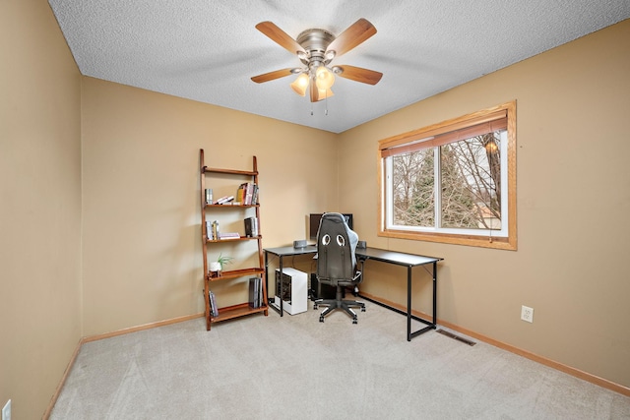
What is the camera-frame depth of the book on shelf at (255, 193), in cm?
314.6
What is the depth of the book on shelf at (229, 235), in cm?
301.9
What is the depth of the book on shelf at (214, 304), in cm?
281.6
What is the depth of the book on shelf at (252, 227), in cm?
313.3
